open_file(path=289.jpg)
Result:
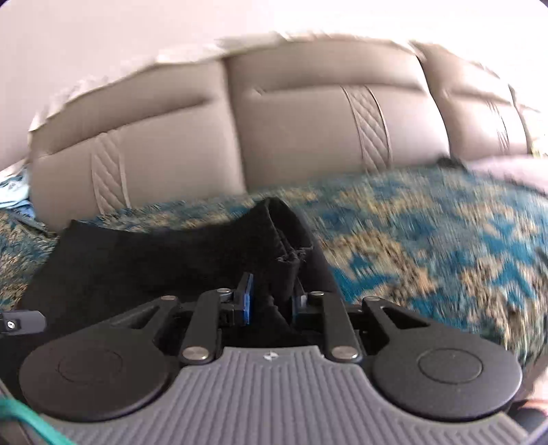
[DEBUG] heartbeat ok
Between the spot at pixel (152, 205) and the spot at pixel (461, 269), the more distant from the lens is the spot at pixel (152, 205).
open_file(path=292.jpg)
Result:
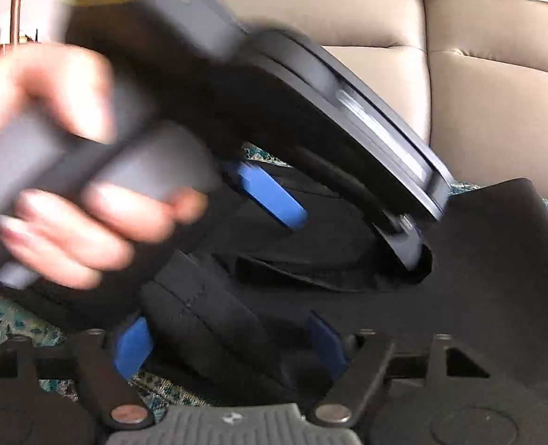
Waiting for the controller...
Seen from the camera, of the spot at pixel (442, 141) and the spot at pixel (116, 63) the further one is the spot at pixel (442, 141).
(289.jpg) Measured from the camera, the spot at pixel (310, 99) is 0.581 m away.
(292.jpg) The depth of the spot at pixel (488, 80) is 0.500 m.
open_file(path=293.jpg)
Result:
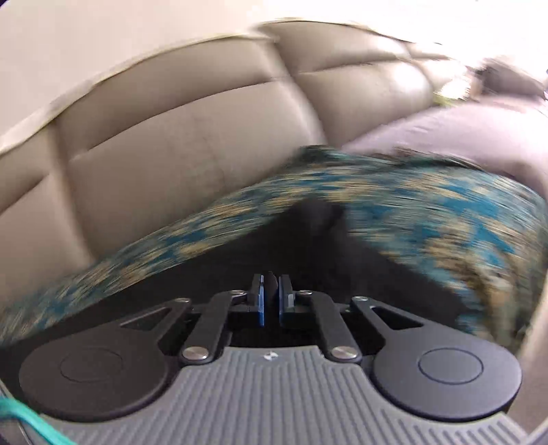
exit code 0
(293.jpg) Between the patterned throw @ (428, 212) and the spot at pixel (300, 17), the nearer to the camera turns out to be the patterned throw @ (428, 212).
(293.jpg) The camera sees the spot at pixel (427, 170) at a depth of 0.312 m.
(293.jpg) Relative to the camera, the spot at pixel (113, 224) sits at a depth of 0.465 m.
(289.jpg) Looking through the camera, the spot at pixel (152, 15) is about 0.588 m away.
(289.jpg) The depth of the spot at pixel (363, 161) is 0.588 m.
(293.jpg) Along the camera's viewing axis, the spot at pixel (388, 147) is 0.518 m out.
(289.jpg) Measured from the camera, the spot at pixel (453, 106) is 0.643 m away.
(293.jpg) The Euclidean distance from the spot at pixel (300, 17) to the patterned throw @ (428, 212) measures 0.846 m.
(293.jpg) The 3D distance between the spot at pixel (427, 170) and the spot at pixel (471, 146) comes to 0.172 m.
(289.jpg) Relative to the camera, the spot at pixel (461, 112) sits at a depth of 0.638 m.
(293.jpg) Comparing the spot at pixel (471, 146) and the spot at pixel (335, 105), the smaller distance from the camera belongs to the spot at pixel (471, 146).
